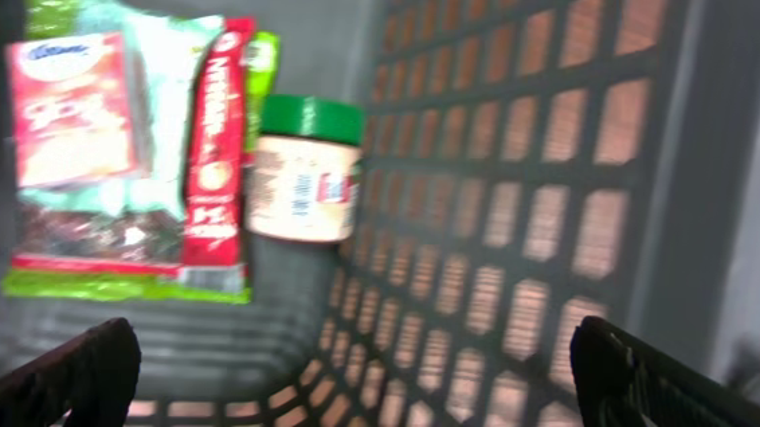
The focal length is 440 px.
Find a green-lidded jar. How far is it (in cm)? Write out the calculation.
Pixel: (304, 191)
Opposite edges: (296, 239), (317, 98)
Apparent size = √((317 - 296)² + (239 - 98)²) = 143 px
Physical size ≈ 8.1 cm
Depth = focal length · physical size / apparent size = 440 · 8.1 / 143 = 24.9 cm
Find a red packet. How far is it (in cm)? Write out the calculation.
Pixel: (211, 246)
Opposite edges: (209, 265), (226, 22)
Apparent size = √((226 - 209)² + (265 - 22)²) = 244 px
Physical size ≈ 15.0 cm
Depth = focal length · physical size / apparent size = 440 · 15.0 / 244 = 27.0 cm
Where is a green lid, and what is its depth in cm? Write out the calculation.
Pixel: (309, 117)
Opposite edges: (262, 112), (363, 124)
Apparent size = √((363 - 262)² + (124 - 112)²) = 102 px
Physical size ≈ 6.1 cm
Depth = focal length · physical size / apparent size = 440 · 6.1 / 102 = 26.3 cm
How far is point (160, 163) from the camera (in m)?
0.243
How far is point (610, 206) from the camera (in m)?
0.135
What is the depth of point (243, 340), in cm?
30.3
